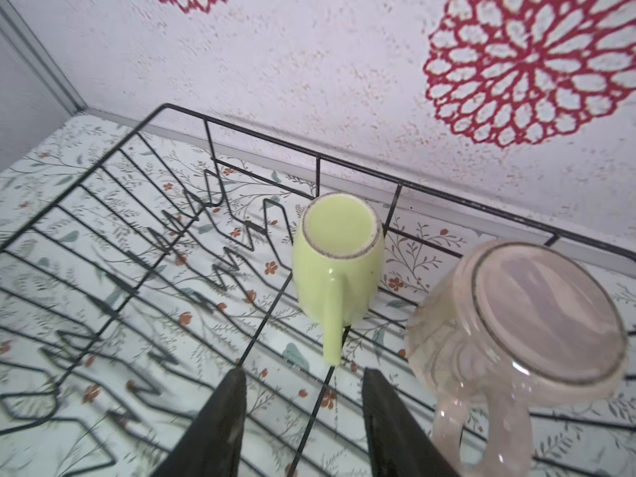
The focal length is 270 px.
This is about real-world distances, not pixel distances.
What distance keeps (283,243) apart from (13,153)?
58.2cm

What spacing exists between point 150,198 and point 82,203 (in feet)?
0.348

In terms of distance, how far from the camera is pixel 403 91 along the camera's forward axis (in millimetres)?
295

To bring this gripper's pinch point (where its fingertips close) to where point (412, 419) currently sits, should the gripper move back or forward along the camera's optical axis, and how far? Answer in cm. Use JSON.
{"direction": "back", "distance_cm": 2.4}

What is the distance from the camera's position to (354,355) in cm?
27.2

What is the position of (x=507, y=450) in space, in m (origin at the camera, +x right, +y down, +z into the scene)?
(0.088, 0.093, 0.132)

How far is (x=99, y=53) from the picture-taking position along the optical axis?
40.8 centimetres

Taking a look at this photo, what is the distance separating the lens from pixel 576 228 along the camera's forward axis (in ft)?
1.118

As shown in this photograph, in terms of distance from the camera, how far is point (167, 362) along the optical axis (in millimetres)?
271

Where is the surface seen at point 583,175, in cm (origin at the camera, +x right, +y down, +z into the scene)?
(28.0, -6.3, 29.6)

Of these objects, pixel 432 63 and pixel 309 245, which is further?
pixel 432 63

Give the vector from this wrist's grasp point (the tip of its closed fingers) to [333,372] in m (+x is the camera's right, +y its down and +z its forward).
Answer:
(0.020, 0.074, 0.170)

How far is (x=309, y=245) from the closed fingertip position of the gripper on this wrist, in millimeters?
102

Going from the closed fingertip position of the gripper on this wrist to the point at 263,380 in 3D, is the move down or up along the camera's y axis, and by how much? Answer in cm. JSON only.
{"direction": "down", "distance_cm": 8.2}

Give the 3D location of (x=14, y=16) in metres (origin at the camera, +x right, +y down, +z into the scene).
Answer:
(-0.501, -0.342, 0.404)

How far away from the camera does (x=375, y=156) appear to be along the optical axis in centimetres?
37.5

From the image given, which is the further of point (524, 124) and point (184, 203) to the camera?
point (184, 203)

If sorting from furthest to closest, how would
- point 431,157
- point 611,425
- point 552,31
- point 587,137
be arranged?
point 431,157 → point 587,137 → point 611,425 → point 552,31

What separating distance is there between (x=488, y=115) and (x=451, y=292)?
0.699 feet

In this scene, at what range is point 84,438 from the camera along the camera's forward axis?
241 millimetres

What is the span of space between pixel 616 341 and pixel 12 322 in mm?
529

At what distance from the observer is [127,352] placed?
277 mm

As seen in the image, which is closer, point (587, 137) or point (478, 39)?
point (478, 39)

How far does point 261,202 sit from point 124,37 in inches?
11.99

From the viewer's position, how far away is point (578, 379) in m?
0.135

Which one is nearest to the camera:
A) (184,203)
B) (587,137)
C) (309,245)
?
(309,245)

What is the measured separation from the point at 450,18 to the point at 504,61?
0.201 ft
